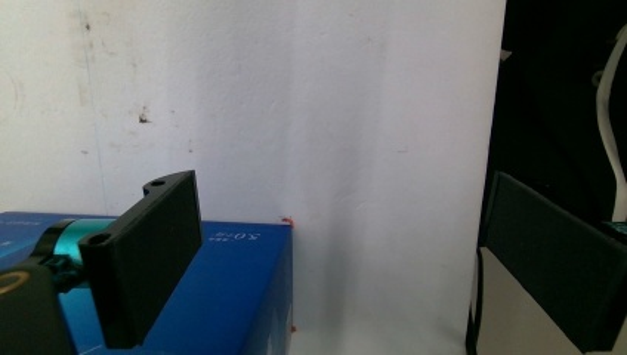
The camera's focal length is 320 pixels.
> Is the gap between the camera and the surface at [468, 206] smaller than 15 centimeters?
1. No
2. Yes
1. No
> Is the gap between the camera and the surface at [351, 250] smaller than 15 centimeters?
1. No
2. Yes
1. No
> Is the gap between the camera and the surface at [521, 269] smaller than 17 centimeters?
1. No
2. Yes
2. Yes
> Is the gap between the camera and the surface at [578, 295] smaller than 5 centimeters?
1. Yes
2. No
2. No
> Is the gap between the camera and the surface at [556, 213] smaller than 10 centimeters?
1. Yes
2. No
1. Yes
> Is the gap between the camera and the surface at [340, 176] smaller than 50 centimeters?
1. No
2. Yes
2. Yes
